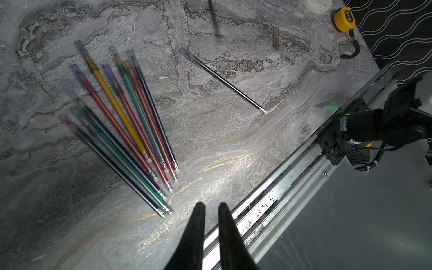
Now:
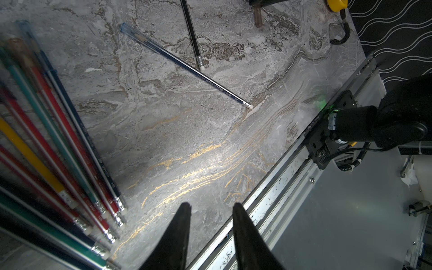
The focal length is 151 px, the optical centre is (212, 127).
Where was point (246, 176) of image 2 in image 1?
[265, 161]
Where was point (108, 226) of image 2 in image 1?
[167, 179]
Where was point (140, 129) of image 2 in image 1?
[189, 117]
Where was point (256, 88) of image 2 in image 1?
[272, 93]
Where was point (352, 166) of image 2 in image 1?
[368, 167]
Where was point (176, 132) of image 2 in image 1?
[212, 121]
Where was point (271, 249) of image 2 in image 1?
[287, 226]
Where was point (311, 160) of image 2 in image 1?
[324, 156]
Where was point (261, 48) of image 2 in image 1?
[277, 63]
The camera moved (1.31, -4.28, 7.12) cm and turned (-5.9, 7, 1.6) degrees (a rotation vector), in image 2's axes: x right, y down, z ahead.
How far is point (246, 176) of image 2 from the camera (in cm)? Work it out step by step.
Match in image 1: (265, 161)
Lens distortion: small
With the camera's turn undone = (265, 161) rotated by (5.9, -7, -1.6) degrees = (245, 143)
Parallax in y = 143 - 176 = -33 px
Pixels from centre = 143 - 127 = 16 px
Depth = (focal length * move down - pixels from centre * move ahead) / parallax = (151 * (-4.28) - 16 * 7.12) / (-33) = (-646.28 - 113.92) / (-33) = -760.2 / (-33) = 23.0 cm
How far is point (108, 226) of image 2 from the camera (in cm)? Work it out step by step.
Match in image 1: (167, 179)
Lens distortion: small, but non-square pixels can throw off triangulation
Depth: about 15.6 cm
